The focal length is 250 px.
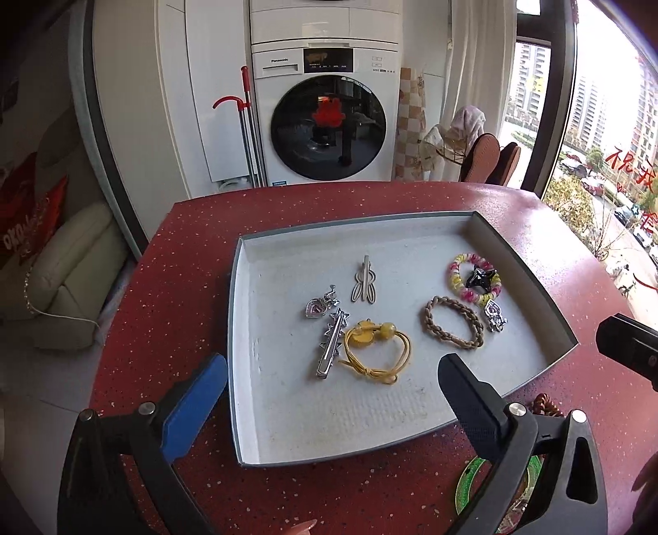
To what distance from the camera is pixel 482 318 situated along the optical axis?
8.34 inches

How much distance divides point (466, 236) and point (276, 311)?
256 millimetres

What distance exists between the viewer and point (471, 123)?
0.709m

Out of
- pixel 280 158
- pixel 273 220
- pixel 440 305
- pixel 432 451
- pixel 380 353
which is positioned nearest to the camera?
pixel 432 451

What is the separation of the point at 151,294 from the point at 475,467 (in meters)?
0.360

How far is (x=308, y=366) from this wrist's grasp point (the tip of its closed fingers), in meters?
0.069

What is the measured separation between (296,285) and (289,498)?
18.7cm

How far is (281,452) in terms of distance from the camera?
0.144 meters

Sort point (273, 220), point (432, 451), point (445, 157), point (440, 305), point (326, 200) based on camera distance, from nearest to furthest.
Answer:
1. point (432, 451)
2. point (440, 305)
3. point (273, 220)
4. point (326, 200)
5. point (445, 157)

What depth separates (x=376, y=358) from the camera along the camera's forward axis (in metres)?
0.192

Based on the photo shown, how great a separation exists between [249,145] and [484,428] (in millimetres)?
945

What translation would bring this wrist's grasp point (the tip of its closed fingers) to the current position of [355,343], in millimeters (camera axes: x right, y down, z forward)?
(19, 14, 67)

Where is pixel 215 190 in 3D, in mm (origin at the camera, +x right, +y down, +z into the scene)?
(-562, -437, 1080)

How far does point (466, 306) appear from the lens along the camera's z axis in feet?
0.707

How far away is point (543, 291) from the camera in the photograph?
0.194 metres

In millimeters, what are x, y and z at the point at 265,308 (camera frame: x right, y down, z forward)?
(-61, 25, 228)

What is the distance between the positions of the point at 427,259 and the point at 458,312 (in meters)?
0.075

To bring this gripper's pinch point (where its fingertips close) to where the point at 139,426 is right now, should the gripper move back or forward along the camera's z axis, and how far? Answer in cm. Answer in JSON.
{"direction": "back", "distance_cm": 7.8}

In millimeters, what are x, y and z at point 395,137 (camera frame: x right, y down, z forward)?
(298, -677, 1035)

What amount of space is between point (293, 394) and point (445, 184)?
0.425 meters

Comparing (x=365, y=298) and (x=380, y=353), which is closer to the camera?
(x=380, y=353)

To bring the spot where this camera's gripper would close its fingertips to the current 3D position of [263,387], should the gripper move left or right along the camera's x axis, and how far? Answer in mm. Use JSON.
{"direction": "left", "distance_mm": 52}

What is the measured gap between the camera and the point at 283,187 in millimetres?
397

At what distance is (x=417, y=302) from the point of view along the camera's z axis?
0.746ft

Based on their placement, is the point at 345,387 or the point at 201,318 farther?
the point at 201,318

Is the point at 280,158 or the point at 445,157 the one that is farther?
the point at 280,158

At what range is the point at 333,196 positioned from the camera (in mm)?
373
